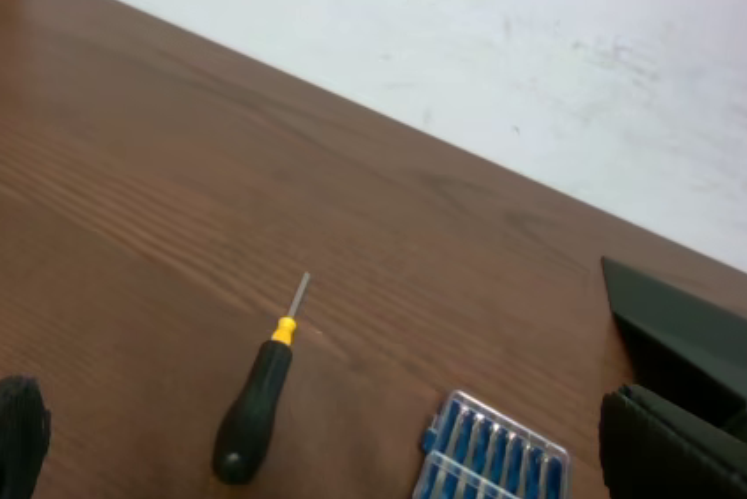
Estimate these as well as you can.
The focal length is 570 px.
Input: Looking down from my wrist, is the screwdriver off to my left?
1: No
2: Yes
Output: 2: Yes
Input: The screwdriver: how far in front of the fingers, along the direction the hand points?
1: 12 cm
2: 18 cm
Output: 1: 12 cm
